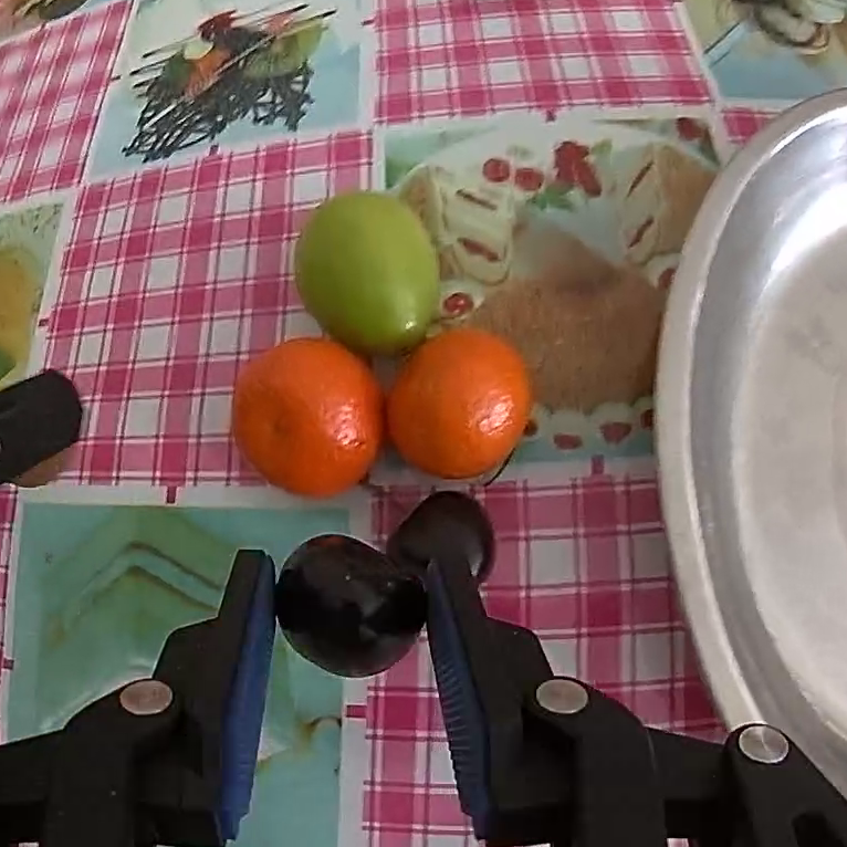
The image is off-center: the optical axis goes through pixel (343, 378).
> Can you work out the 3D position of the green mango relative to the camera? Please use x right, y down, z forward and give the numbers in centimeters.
(0.6, -3.2, 16.9)
